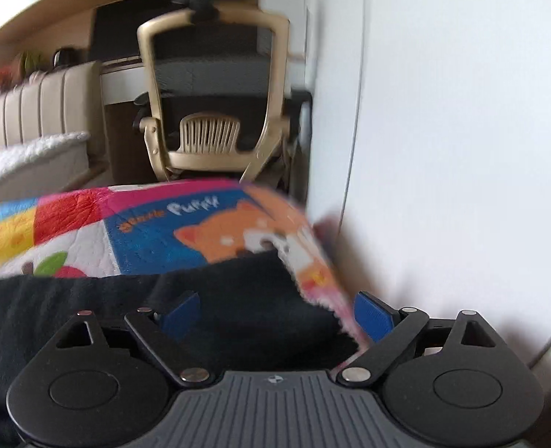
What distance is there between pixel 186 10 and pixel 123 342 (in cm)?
78.9

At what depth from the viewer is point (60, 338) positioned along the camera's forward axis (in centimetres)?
6.0

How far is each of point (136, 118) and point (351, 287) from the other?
843 mm

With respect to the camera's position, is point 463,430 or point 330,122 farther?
point 330,122

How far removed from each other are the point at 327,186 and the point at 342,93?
0.707 ft

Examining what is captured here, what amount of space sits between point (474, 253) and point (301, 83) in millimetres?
1054

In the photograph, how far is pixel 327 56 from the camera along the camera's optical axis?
0.604m

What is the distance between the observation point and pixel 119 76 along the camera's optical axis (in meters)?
0.941

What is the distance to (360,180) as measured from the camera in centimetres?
38.3

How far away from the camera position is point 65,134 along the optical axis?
948 millimetres

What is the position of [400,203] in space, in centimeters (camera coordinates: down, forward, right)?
(-2.1, 25.7, 12.5)

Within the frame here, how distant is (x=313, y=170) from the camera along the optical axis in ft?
2.670

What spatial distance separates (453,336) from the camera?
66mm

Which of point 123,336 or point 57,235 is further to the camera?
point 57,235

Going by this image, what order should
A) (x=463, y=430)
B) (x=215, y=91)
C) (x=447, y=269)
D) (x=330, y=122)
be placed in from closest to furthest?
(x=463, y=430) < (x=447, y=269) < (x=330, y=122) < (x=215, y=91)

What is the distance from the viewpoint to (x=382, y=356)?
0.202 feet

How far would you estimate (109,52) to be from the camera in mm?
1125

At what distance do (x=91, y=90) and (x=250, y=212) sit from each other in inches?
44.57

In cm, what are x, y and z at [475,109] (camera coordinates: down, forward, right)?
(-7.5, 13.3, 12.9)

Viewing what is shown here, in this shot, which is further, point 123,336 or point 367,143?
point 367,143

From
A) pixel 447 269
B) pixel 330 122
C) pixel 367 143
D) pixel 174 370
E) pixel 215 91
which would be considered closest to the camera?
pixel 174 370

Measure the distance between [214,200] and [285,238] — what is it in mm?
99

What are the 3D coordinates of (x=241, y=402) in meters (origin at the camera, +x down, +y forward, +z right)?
(0.036, 0.047, -0.007)
